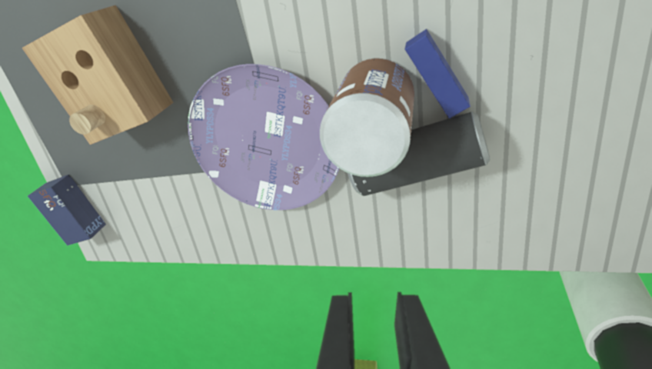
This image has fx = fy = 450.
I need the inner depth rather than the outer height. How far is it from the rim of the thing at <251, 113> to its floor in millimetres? 12 millimetres
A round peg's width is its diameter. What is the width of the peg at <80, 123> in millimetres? 23 millimetres
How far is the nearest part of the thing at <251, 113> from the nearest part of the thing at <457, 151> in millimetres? 7 millimetres
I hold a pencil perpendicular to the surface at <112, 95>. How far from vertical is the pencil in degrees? 0 degrees
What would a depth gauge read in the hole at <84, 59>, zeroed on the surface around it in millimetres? 17 millimetres
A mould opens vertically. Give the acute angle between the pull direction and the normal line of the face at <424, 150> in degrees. 32 degrees
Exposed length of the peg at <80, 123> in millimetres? 24 millimetres
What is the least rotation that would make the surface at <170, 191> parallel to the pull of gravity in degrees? 90 degrees
